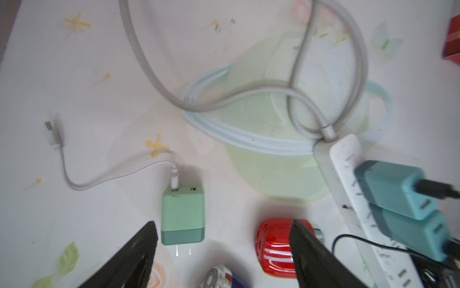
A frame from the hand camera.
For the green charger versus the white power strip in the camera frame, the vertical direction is down.
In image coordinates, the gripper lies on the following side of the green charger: right.
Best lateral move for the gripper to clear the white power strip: left.
